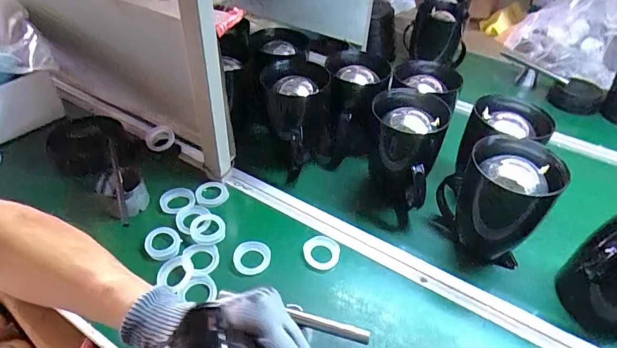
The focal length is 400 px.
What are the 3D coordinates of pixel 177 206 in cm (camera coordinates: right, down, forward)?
(-23.6, 5.9, 71.8)

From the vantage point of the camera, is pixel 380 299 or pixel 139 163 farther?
pixel 139 163

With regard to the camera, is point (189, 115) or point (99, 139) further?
point (99, 139)

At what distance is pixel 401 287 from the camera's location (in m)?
0.627

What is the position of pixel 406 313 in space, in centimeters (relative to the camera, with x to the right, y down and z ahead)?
(14.4, 20.5, 58.7)

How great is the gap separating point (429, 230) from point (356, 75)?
0.324 metres

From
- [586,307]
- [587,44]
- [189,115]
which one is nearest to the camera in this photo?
[586,307]

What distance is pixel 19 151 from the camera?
2.898ft

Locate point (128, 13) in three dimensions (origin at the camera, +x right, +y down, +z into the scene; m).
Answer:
(-0.341, -0.303, 0.754)

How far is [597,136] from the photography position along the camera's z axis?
1162 mm

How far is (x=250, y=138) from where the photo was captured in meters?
0.879

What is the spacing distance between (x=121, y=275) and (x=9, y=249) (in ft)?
0.314

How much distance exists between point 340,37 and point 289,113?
0.393m

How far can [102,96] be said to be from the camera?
929 mm

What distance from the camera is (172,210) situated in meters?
0.711

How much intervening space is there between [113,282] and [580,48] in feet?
6.357

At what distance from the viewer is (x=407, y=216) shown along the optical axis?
71.4 centimetres

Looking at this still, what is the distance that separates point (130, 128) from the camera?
2.938ft

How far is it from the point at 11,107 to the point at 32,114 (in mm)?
41

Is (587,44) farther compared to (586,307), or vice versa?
(587,44)

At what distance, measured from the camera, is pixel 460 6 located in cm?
118.1

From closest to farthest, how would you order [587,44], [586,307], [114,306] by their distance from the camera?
[114,306], [586,307], [587,44]

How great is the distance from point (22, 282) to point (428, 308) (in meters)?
0.509
